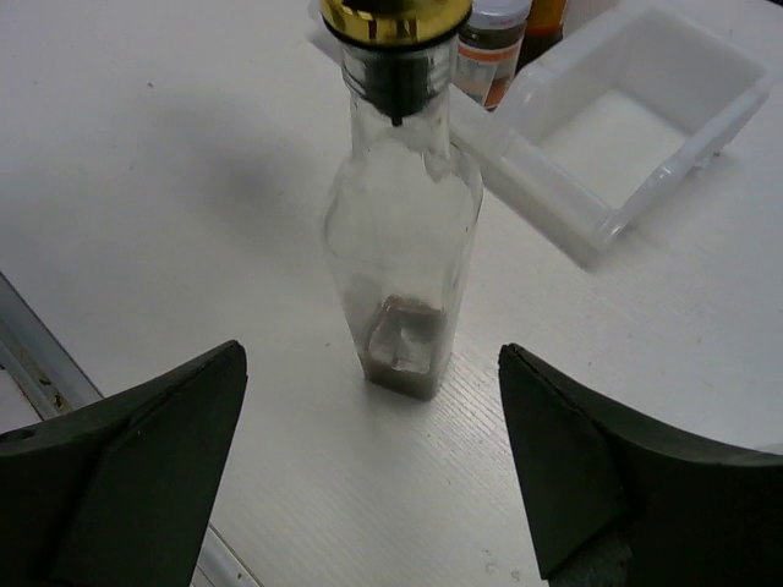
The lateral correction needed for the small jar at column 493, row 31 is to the right.
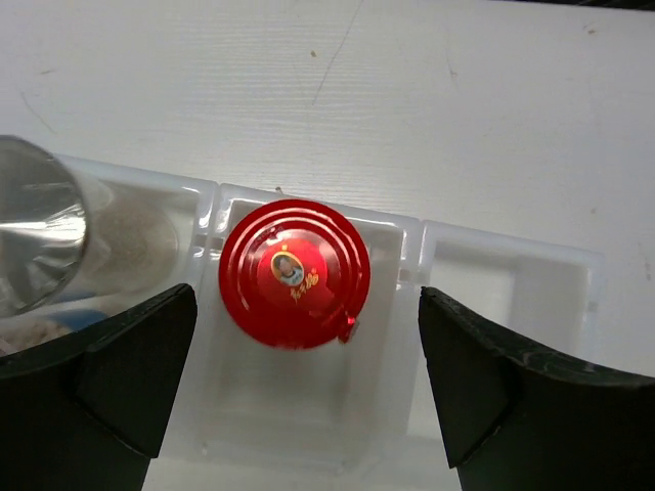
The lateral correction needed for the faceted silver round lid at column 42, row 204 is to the left.
